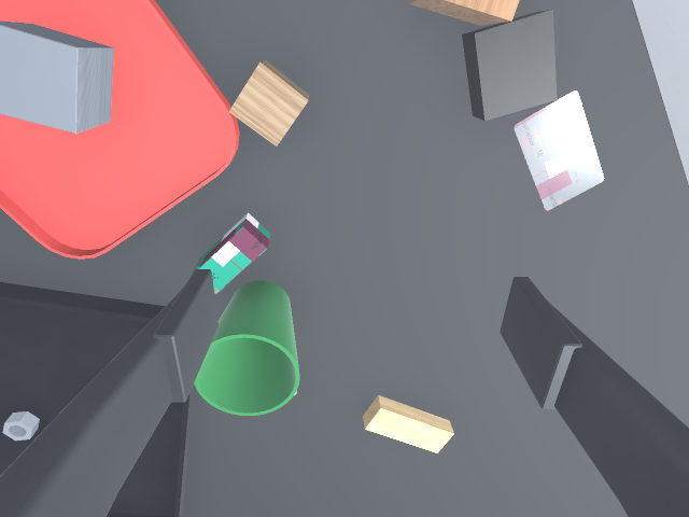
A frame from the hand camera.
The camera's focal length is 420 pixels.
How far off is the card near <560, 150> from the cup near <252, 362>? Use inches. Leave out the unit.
12.5

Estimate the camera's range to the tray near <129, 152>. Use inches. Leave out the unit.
12.7

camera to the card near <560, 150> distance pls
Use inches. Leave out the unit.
13.7

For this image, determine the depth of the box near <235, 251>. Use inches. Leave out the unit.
13.2

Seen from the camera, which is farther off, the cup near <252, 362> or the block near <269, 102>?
cup

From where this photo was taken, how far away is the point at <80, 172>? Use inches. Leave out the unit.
12.9

